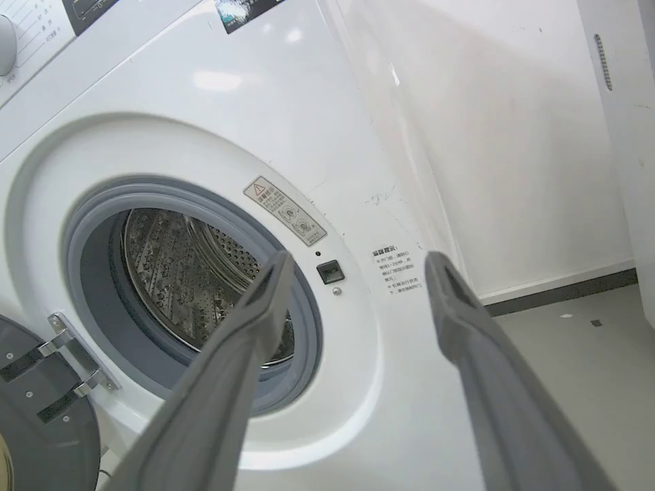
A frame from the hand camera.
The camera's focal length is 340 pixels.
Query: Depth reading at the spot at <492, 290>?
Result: 32.5 inches
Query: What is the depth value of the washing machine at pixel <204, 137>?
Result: 12.2 inches
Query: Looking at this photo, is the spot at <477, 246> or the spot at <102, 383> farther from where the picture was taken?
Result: the spot at <477, 246>
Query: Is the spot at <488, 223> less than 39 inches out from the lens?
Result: yes
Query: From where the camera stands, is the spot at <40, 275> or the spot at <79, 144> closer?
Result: the spot at <79, 144>
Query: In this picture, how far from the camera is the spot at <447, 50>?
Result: 25.0 inches
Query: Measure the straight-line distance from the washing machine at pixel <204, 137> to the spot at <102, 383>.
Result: 17.1 inches
